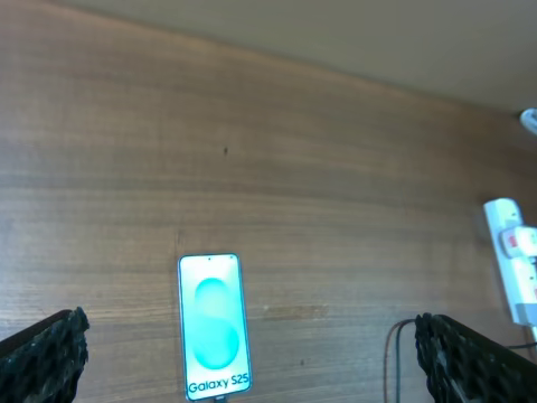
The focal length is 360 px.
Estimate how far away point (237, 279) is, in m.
0.411
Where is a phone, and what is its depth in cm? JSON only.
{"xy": [214, 322], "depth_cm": 38.6}
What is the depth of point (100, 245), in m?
0.376
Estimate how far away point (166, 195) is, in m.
0.421
